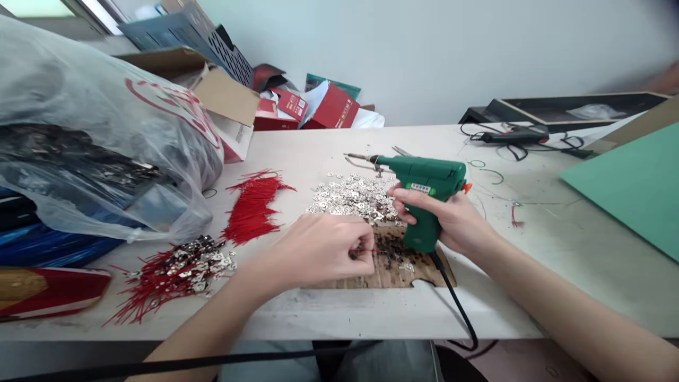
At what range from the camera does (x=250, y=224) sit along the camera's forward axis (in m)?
0.288

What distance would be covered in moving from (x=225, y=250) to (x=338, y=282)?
188 mm

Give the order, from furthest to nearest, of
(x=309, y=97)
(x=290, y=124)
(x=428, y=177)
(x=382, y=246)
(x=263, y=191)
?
(x=309, y=97), (x=290, y=124), (x=263, y=191), (x=382, y=246), (x=428, y=177)

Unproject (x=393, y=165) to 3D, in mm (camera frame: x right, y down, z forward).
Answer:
(74, -47, 231)

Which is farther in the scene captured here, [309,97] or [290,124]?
[309,97]

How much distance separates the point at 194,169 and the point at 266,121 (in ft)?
2.255

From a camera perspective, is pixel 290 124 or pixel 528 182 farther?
pixel 290 124

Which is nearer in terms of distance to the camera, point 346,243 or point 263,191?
point 346,243

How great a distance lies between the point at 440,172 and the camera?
0.614ft

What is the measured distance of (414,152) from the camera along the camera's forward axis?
0.429 metres

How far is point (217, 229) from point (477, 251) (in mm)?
377

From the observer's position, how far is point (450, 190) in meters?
0.185

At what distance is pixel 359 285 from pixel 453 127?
61.6cm

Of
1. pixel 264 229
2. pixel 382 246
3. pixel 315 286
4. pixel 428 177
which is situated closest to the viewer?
pixel 428 177

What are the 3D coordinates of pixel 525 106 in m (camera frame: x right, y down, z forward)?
(0.828, -0.505, 0.753)

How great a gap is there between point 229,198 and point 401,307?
0.374m

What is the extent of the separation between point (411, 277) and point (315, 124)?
1269 mm

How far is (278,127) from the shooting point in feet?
2.731

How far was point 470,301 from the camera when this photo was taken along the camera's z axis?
0.679 ft

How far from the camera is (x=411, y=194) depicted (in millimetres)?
192

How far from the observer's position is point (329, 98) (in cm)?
88.3

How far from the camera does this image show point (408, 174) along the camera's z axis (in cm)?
21.5

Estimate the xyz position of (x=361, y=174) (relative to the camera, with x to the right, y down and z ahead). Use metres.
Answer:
(0.051, -0.053, 0.381)
